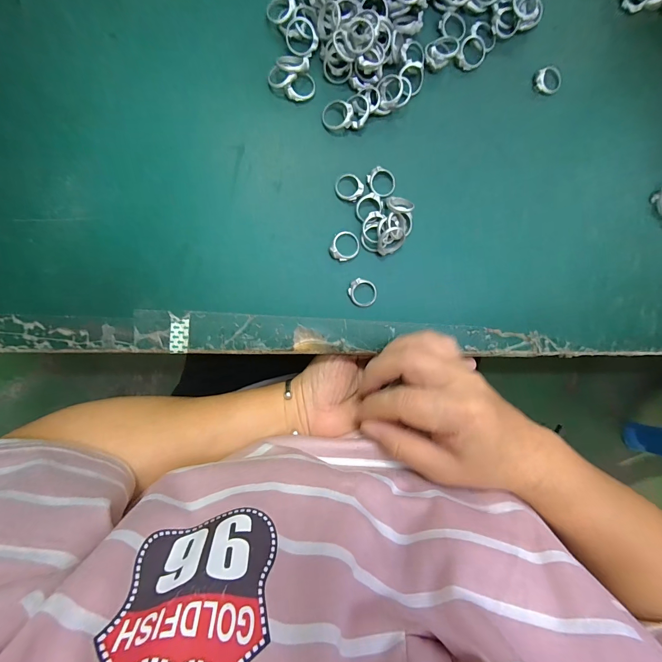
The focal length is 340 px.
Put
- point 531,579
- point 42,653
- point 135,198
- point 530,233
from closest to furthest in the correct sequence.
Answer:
1. point 42,653
2. point 531,579
3. point 135,198
4. point 530,233

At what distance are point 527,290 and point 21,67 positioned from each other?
39.8 centimetres

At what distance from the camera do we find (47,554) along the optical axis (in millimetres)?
127

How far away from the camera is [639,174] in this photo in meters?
0.28

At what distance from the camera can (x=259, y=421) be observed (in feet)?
0.84

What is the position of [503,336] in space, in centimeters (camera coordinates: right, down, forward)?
(13.6, 0.4, 27.2)

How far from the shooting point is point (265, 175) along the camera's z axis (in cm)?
25.0

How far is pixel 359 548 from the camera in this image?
173 millimetres

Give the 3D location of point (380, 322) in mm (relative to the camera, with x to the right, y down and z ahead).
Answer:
(38, -7, 261)

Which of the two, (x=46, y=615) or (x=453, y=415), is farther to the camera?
(x=453, y=415)

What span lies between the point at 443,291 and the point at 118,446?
253 mm

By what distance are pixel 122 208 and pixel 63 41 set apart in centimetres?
11.6

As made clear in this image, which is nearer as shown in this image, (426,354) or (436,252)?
(426,354)

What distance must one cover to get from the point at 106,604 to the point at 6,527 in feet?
0.17

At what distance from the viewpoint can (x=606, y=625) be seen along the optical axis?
16.1cm

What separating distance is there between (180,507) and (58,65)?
29.8 centimetres

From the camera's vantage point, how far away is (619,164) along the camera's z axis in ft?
0.91

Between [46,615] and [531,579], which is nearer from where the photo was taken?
[46,615]

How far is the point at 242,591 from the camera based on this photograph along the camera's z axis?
0.13 m

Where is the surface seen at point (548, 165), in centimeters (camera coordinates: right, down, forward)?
(17.6, -13.4, 27.6)

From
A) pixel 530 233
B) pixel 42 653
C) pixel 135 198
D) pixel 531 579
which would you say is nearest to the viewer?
pixel 42 653

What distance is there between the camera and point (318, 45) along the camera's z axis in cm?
24.2

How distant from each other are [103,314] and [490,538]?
285mm
